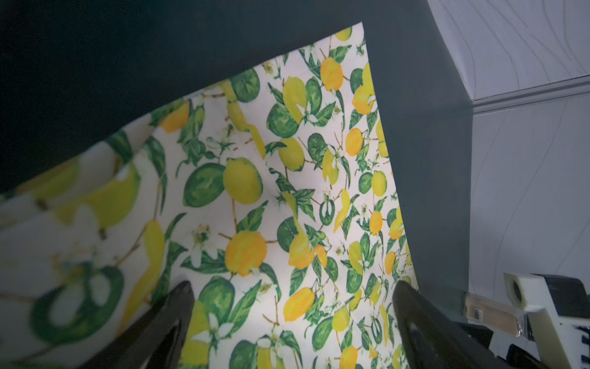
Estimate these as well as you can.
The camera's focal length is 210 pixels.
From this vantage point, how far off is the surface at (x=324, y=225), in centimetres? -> 16
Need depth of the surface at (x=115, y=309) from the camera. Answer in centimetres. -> 8
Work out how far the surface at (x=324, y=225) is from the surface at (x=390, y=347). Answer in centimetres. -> 15
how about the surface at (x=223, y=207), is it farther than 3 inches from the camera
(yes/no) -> yes
